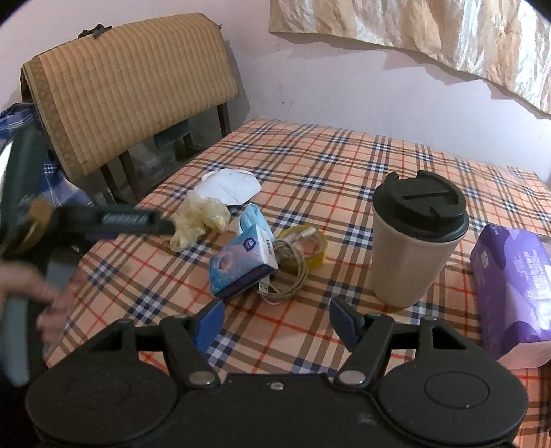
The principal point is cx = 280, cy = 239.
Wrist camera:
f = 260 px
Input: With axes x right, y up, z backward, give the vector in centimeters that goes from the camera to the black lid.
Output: (10.9, 2.6, -16.5)
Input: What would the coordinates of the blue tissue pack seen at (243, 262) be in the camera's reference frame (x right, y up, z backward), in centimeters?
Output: (-3.1, -1.9, -24.3)
